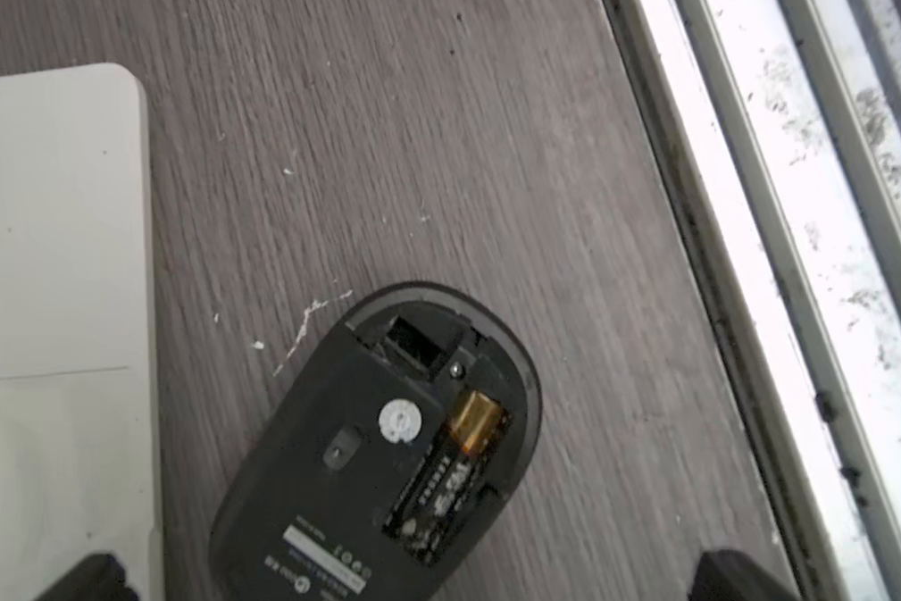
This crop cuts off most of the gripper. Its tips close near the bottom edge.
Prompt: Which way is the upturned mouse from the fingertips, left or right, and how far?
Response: 0.3 inches left

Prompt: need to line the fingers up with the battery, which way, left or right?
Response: Right

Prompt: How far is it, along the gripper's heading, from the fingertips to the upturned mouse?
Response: ~1.8 inches

